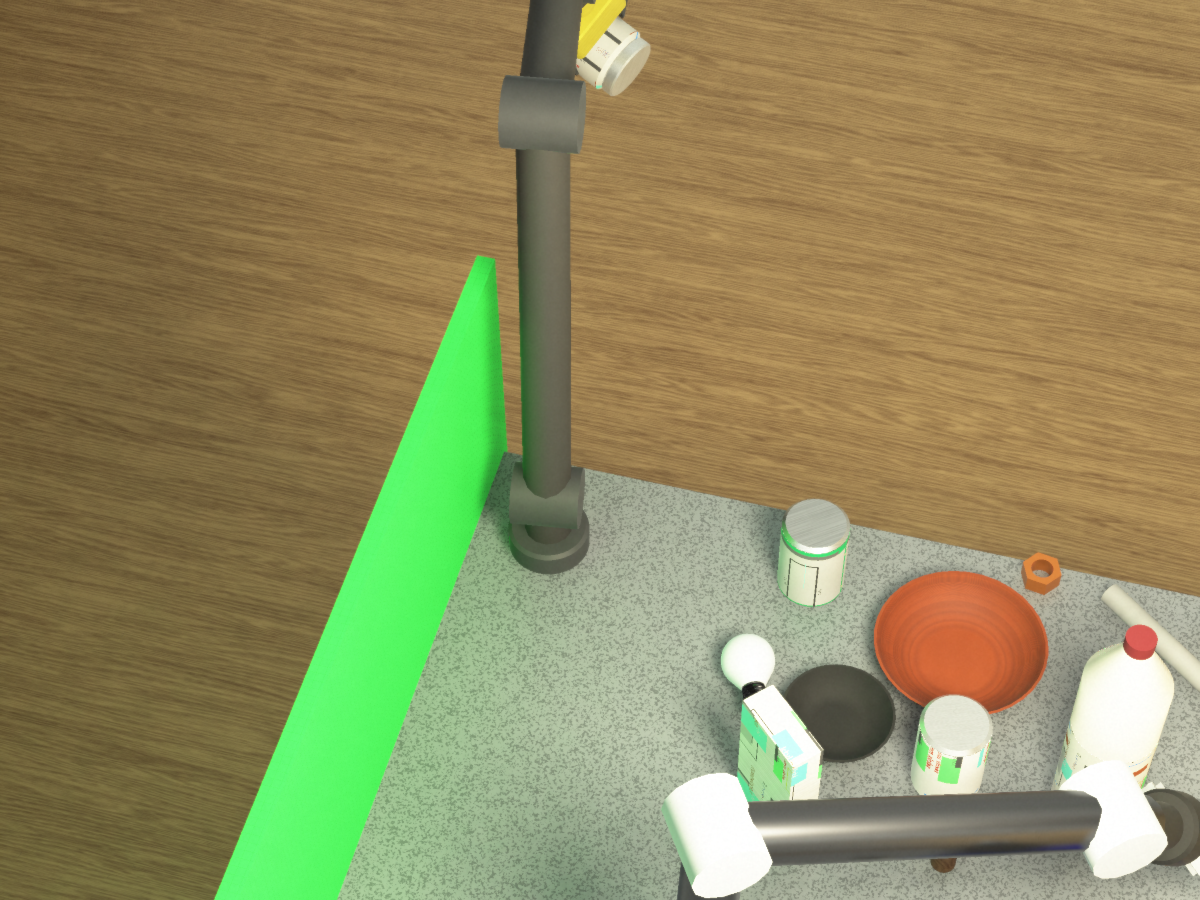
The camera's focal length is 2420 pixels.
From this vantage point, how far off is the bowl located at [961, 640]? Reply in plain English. Roughly 265 centimeters from the viewpoint.
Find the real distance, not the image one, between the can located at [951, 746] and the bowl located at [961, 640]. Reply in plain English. Close to 23 centimeters.
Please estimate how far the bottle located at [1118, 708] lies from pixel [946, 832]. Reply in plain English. Roughly 30 centimeters.
